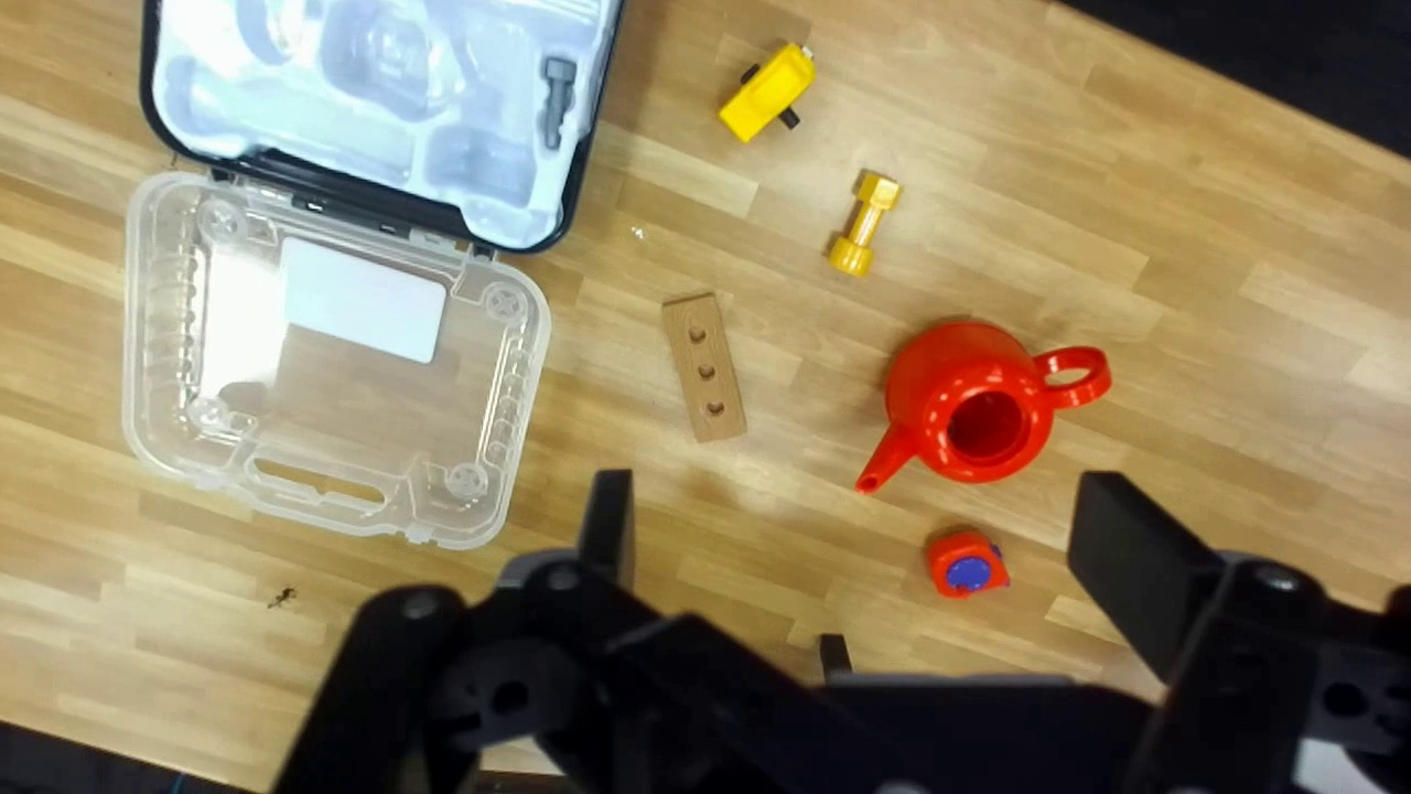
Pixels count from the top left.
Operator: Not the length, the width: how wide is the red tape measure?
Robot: roughly 5.5 cm
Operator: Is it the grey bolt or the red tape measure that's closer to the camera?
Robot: The grey bolt is closest.
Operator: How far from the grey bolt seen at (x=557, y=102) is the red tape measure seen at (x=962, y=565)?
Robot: They're about 44.9 cm apart.
